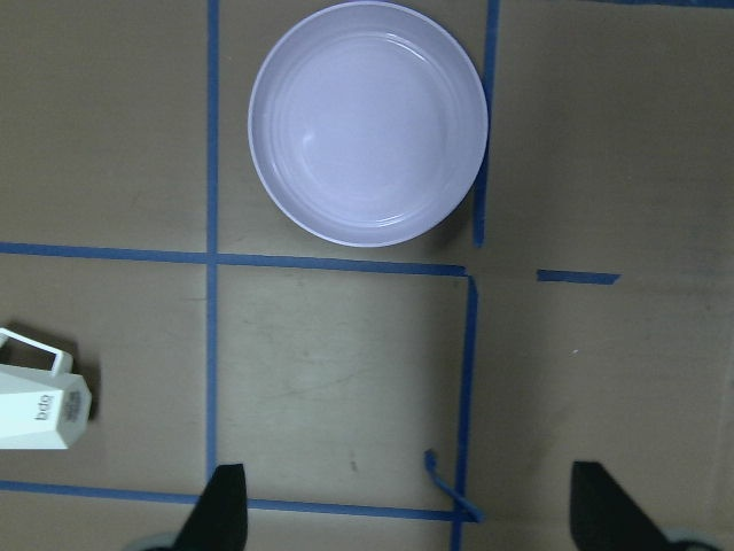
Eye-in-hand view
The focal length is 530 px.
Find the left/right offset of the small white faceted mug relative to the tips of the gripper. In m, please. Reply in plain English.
Should be 0.290m left.
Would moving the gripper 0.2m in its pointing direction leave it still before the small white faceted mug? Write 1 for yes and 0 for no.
1
